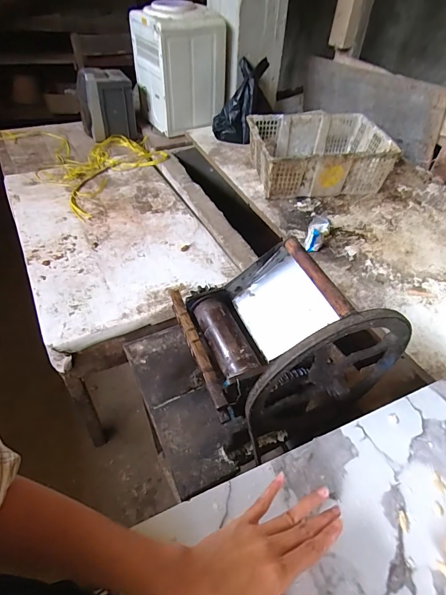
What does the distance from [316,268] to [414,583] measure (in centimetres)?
36.9

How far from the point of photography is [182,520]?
1.249ft

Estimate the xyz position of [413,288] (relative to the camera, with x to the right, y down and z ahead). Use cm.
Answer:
(51.6, -2.4, 94.6)

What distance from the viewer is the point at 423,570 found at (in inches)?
13.97

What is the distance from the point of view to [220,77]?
153.3 centimetres

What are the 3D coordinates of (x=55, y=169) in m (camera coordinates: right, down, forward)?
(-0.669, -0.511, 1.387)

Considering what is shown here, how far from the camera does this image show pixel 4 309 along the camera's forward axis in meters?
1.644

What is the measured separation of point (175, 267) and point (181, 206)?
330 mm

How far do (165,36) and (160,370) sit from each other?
49.12 inches

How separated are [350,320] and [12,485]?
1.219ft

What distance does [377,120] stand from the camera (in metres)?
1.548

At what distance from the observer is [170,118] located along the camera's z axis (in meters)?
1.511

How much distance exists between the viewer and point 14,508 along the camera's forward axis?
298mm

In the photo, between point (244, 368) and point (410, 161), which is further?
point (410, 161)

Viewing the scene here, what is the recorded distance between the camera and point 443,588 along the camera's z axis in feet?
1.136

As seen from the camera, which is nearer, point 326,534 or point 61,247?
point 326,534

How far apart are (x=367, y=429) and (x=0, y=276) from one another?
1835mm

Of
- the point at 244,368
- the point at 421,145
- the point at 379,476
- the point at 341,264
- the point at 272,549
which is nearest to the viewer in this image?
the point at 272,549

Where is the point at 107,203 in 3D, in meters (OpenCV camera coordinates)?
(-0.413, -0.335, 1.243)

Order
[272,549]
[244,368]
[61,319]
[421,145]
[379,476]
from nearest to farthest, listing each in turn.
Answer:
[272,549] < [379,476] < [244,368] < [61,319] < [421,145]

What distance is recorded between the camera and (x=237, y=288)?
60.3 centimetres

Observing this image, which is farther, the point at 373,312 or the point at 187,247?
the point at 187,247

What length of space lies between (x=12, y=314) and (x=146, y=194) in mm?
916
